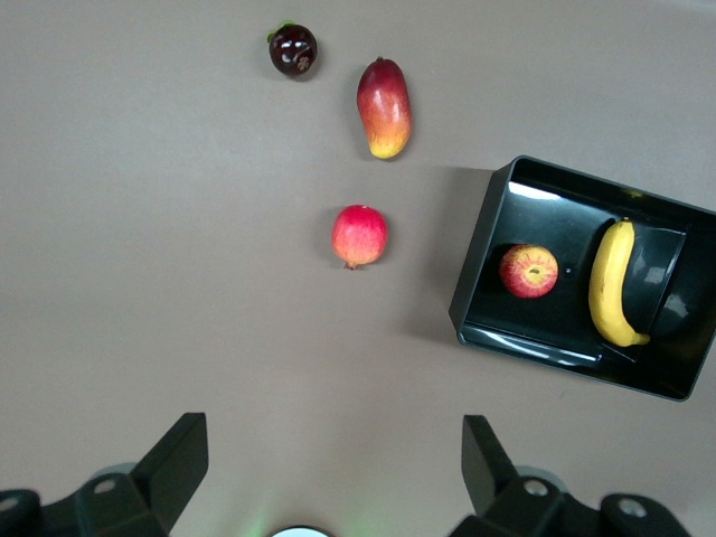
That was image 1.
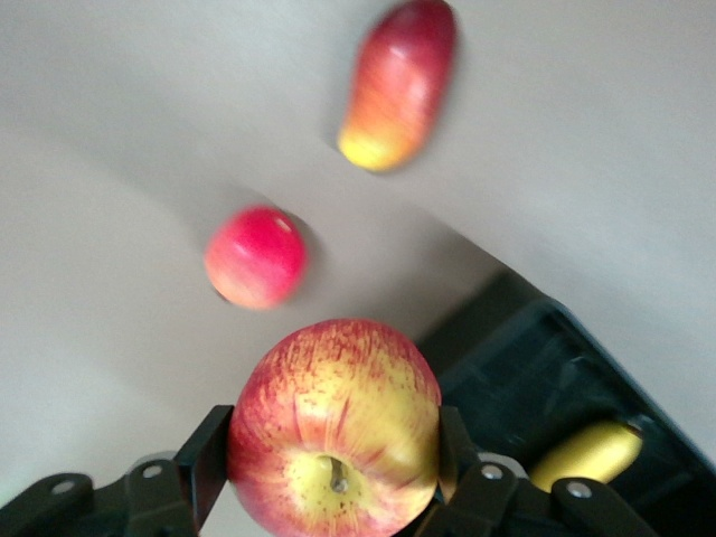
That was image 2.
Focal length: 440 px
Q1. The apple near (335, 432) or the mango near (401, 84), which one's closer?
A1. the apple

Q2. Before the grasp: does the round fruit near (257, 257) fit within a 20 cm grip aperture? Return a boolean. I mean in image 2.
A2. true

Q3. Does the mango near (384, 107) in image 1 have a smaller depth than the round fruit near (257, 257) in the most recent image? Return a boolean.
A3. false

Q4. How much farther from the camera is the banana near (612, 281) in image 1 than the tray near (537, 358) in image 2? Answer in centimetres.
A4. 19.5 cm

